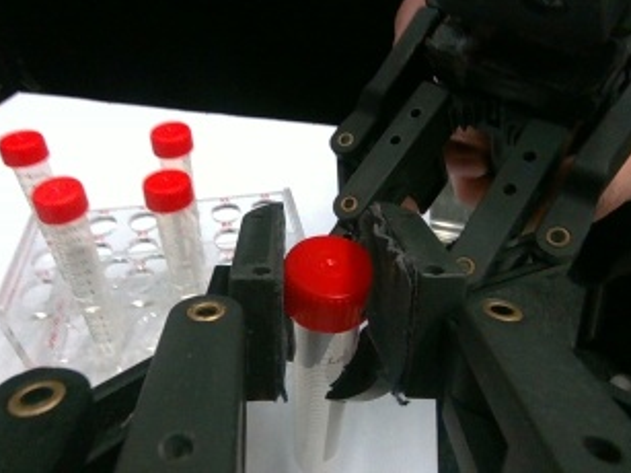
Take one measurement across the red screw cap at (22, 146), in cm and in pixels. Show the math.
Real size ≈ 1.7 cm
Opposite edges: (19, 133), (27, 165)
Size in pixels = √((27 - 19)² + (165 - 133)²) = 33 px
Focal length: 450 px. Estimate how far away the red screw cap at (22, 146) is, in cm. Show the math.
Depth = focal length · real size / size in pixels = 450 · 1.7 / 33 = 23.2 cm
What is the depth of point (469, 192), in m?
0.172
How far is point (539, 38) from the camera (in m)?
0.118
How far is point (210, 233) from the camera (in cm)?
25.6
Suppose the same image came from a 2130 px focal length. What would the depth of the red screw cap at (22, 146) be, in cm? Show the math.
Depth = focal length · real size / size in pixels = 2130 · 1.7 / 33 = 109.7 cm
